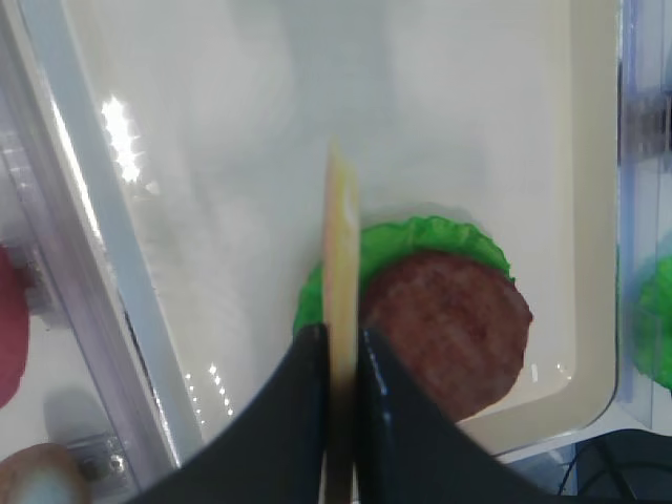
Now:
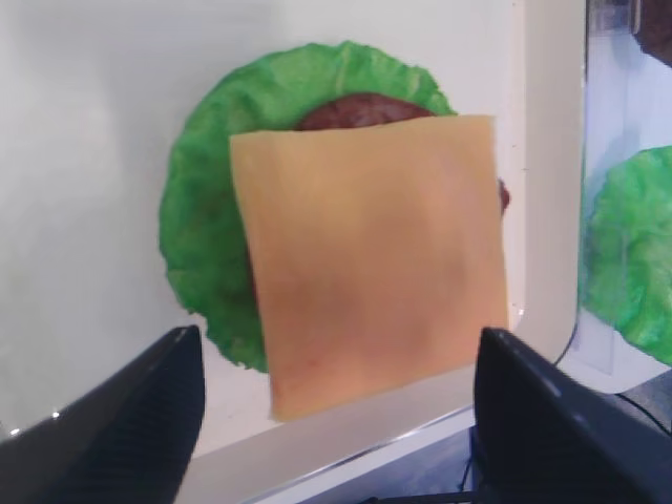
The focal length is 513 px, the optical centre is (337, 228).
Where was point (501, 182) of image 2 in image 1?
[525, 308]
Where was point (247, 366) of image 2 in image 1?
hidden
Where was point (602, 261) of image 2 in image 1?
[645, 339]
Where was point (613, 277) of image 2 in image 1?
[654, 353]
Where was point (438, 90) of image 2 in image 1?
[483, 236]
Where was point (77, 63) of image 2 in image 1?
[248, 237]
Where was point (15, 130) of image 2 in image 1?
[216, 277]
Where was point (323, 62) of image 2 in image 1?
[396, 231]
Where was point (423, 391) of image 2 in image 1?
[484, 430]
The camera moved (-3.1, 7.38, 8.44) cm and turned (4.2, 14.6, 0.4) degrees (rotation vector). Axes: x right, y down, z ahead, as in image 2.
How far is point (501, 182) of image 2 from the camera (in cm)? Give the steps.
Same point in image 1: (525, 308)
Lens distortion: small
With the camera's turn undone = (525, 308) rotated by (-4.2, -14.6, -0.4) degrees = (389, 341)
Disparity in y = 341 - 182 = 159 px
Pixels from centre = 341 - 228 = 113 px
Depth = (focal length * move down - pixels from centre * move ahead) / disparity = (513 * 7.38 - 113 * 8.44) / 159 = (3785.94 - 953.72) / 159 = 2832.22 / 159 = 17.8 cm
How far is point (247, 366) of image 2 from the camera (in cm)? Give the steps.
Same point in image 1: hidden, so can't triangulate
Depth by eye: about 18.2 cm
